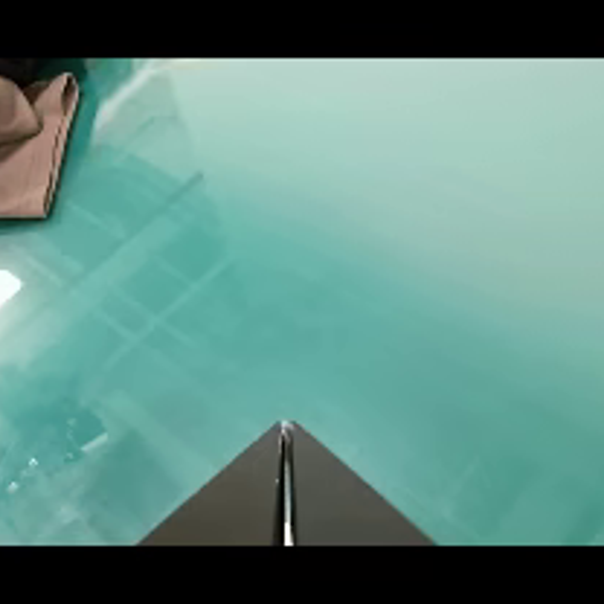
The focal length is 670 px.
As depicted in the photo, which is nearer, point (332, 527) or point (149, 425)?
point (332, 527)

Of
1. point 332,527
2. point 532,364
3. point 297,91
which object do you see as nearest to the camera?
point 332,527

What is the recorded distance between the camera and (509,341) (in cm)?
36.4

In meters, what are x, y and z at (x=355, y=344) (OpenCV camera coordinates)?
(0.030, 0.024, 0.378)

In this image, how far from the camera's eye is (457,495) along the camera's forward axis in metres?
0.317

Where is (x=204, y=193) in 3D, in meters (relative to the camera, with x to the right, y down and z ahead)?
(-0.069, -0.078, 0.475)

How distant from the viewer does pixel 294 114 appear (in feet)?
1.673

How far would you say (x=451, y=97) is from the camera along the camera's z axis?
49.0 cm

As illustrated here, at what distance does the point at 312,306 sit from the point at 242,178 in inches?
5.09

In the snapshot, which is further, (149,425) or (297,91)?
(297,91)

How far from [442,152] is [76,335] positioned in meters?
0.269

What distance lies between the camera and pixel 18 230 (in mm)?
484

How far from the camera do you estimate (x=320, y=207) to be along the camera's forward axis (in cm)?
44.7

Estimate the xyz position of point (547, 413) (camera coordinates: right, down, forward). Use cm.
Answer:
(12.0, 5.5, 33.5)

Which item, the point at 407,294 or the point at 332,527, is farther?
the point at 407,294

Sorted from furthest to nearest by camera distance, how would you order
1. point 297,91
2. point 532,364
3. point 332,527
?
point 297,91 > point 532,364 > point 332,527

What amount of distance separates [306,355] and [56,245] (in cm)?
21.1

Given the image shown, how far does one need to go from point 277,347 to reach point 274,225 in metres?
0.097

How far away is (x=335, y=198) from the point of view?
0.450 meters

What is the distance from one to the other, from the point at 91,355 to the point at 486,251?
0.246 metres

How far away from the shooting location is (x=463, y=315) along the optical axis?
379 mm

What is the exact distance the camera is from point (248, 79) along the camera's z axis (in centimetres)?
54.6

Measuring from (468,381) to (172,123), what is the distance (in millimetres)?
317
